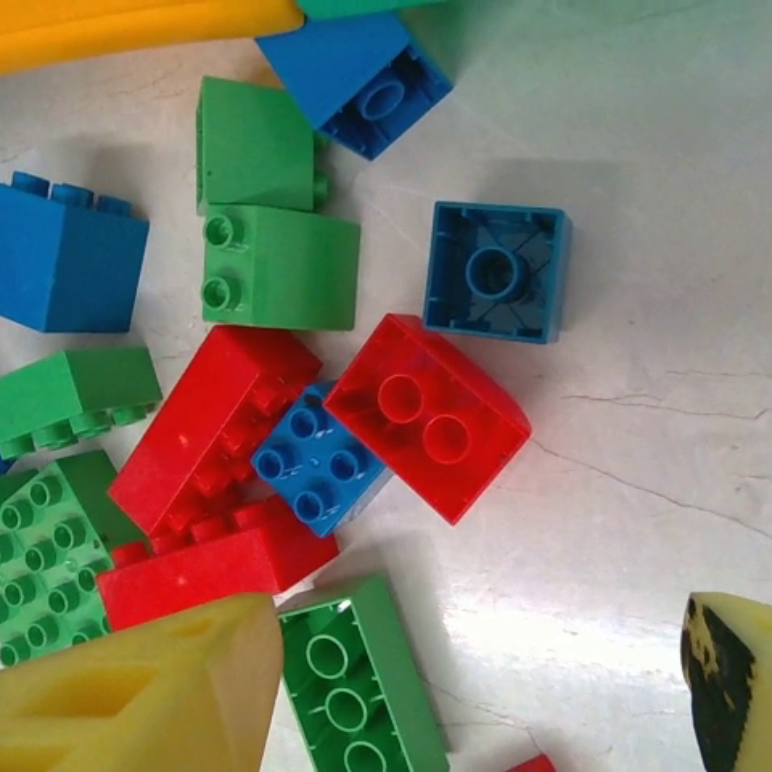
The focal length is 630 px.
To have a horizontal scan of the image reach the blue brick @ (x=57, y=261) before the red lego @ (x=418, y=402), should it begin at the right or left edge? left
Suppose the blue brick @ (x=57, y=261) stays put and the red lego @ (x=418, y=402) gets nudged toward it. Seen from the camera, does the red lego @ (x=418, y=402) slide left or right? left
